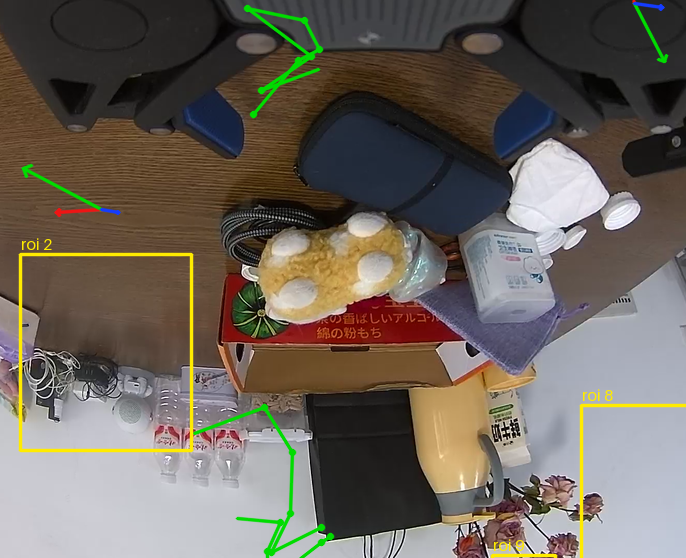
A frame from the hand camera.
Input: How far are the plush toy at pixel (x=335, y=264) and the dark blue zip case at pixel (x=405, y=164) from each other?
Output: 3.0 inches.
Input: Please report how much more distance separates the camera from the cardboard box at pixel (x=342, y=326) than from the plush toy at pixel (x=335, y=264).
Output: 4.3 inches.
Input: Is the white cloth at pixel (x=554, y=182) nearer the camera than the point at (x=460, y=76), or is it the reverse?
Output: The point at (x=460, y=76).
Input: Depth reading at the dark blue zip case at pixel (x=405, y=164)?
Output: 8.2 inches.
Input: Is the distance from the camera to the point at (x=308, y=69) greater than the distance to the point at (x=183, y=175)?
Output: No.
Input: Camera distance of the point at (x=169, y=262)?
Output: 13.4 inches.
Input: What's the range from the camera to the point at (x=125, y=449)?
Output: 26.2 inches.
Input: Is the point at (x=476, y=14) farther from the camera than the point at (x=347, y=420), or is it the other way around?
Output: The point at (x=347, y=420).
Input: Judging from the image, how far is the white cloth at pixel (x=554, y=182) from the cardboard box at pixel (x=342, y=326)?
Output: 8.7 inches.
